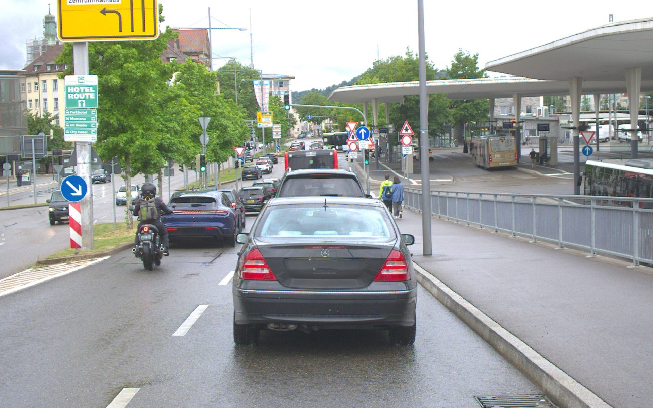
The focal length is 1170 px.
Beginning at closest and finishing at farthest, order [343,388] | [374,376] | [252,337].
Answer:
[343,388], [374,376], [252,337]

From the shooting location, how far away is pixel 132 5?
26.7m

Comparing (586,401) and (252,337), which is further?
(252,337)

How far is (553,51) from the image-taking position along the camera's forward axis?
48.1 meters

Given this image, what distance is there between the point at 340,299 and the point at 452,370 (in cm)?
110

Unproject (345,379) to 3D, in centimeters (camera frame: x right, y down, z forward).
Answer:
(17, 144, 939)

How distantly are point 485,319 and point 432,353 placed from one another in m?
1.54

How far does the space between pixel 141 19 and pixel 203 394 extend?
19.1 metres

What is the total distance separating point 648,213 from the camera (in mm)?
16701

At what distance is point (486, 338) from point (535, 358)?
2446mm

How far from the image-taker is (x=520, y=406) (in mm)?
8055

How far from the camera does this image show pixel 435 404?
8070 millimetres

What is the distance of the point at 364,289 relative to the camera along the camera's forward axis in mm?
9859

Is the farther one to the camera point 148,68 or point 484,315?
point 148,68

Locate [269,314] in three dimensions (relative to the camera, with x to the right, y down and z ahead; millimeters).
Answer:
(-466, 963, 9840)

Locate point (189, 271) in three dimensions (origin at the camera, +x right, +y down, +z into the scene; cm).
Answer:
(-237, 125, 2054)

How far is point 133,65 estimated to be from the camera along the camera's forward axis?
36702mm

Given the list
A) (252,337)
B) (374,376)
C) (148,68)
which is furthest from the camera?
(148,68)

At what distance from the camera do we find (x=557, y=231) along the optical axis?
22916mm

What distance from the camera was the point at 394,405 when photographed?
801 centimetres

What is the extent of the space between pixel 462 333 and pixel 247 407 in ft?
13.8

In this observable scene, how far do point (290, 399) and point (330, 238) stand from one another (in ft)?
8.82

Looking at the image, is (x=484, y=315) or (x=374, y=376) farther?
(x=484, y=315)
